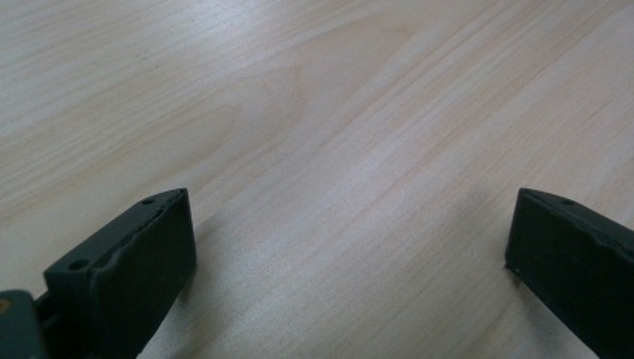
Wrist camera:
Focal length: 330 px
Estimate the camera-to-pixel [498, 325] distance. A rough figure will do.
4 in
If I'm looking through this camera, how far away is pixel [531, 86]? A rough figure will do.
5 in
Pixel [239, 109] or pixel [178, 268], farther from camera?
pixel [239, 109]
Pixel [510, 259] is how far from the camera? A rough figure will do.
4 in
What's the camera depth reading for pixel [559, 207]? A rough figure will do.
3 in
